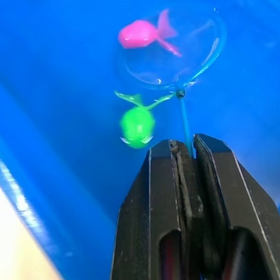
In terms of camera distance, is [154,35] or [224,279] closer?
[224,279]

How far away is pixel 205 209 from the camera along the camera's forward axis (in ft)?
0.211

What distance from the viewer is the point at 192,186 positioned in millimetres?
68

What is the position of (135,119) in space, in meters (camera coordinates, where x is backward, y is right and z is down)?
(-0.141, -0.002, -0.011)

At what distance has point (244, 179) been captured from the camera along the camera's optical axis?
64 mm

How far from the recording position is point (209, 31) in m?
0.170

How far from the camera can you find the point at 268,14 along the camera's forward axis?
0.545ft

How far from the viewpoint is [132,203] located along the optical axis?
0.064m

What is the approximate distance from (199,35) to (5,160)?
13.4cm

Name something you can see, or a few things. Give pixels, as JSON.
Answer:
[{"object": "thin blue net handle", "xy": [184, 125]}]

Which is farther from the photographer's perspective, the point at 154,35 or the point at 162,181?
the point at 154,35

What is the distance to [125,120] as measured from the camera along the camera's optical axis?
0.143m

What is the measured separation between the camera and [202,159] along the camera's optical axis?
73mm

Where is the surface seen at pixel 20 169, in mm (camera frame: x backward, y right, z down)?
(-104, -45, 11)

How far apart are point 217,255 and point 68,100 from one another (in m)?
0.134

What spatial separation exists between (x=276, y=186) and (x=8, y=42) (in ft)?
0.632

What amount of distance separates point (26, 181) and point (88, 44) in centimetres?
11.1
